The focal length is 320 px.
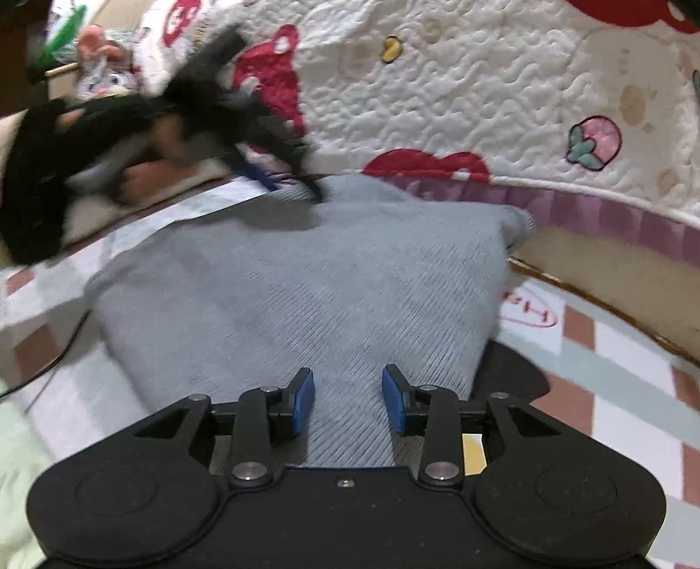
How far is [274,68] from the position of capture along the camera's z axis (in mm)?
454

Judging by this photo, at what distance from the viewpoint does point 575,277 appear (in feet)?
1.14

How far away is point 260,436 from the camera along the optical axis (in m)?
0.07

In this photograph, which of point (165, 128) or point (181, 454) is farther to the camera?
point (165, 128)

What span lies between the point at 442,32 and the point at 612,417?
0.46m

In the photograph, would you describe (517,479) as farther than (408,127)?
No

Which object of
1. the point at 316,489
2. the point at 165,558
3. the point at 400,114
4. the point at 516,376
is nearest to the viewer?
the point at 165,558

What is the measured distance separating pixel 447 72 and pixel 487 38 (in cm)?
7.3

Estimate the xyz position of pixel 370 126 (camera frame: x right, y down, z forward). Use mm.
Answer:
(38, -254, 421)

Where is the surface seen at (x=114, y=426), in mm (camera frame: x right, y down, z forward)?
(-160, 85, 175)

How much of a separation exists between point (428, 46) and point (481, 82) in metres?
0.09

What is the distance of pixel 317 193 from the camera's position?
0.913 feet

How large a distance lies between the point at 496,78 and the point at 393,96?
14.5 centimetres

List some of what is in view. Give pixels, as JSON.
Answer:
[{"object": "black sleeve", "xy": [66, 145]}, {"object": "black cable", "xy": [57, 362]}]

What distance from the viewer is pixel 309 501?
0.170ft

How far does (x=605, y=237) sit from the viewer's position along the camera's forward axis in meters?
0.29

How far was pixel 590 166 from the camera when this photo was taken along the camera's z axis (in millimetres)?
272

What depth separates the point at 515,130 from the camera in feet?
1.02
